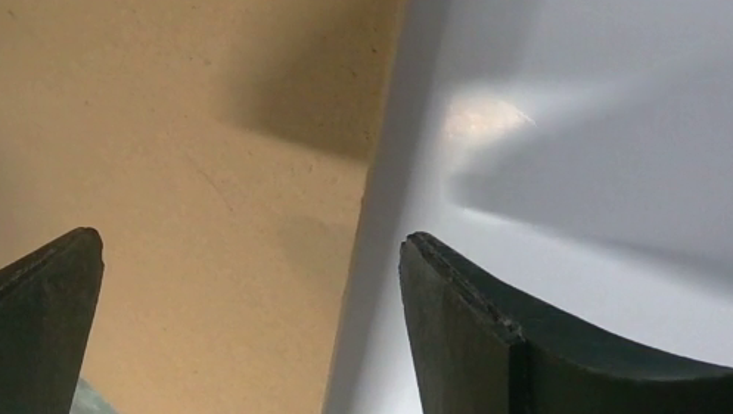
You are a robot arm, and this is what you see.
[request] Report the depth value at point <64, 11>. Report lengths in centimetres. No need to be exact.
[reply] 21
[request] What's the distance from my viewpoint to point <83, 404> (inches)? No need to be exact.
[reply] 15
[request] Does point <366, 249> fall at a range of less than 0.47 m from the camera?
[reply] yes
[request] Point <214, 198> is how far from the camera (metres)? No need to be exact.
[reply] 0.21
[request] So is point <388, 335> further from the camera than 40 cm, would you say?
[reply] no
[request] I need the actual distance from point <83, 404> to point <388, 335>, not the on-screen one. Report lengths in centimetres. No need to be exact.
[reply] 27
